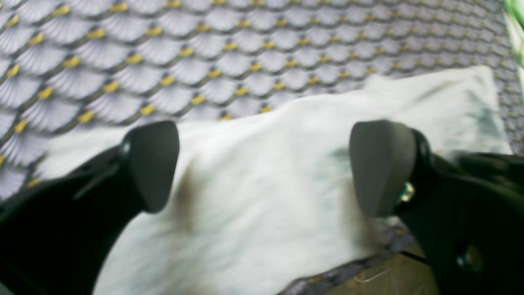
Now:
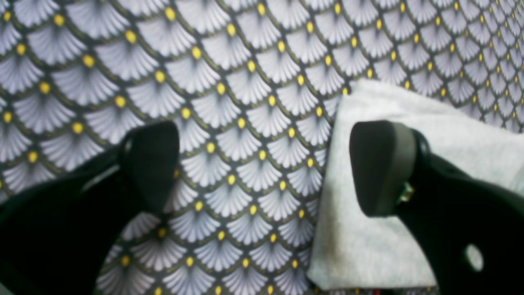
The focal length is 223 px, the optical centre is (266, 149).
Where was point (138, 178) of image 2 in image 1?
on the gripper
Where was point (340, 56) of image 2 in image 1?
[32, 116]
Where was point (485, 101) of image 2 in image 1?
[261, 86]
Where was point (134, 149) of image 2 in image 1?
on the gripper
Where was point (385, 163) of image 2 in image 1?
on the gripper
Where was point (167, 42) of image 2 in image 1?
out of view
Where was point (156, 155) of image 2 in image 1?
on the gripper
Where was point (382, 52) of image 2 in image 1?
[93, 88]
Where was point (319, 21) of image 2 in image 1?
out of view
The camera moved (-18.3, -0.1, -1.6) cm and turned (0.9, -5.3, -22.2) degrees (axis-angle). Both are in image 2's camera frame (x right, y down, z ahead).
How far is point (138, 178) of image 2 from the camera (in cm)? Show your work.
Match in image 1: it moves with the camera, so can't triangulate
Depth: about 7.2 cm
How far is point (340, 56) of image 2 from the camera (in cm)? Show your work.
Match in image 1: (32, 116)
Lens distortion: small
Without the rotation = (32, 116) rotated by (-0.9, 5.3, 22.2) degrees = (98, 47)
Shift in x = 98 - 340 = -242 px
Pixels from centre = 98 - 266 = -168 px
Depth = (focal length * move right - pixels from centre * move ahead) / shift = (223 * (-18.3) - (-168) * (-1.6)) / (-242) = (-4080.9 - 268.8) / (-242) = -4349.7 / (-242) = 18.0 cm
